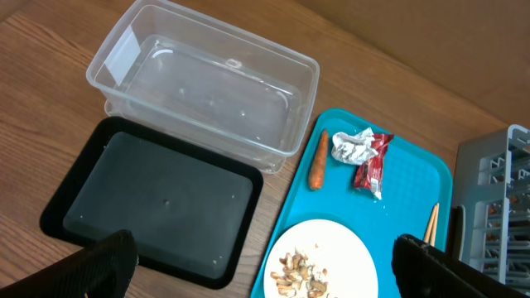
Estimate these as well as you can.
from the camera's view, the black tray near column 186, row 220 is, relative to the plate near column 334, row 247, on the left.
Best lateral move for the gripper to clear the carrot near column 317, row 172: left.
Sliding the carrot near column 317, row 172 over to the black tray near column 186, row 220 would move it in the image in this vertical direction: down.
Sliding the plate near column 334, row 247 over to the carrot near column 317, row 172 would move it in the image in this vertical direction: up.
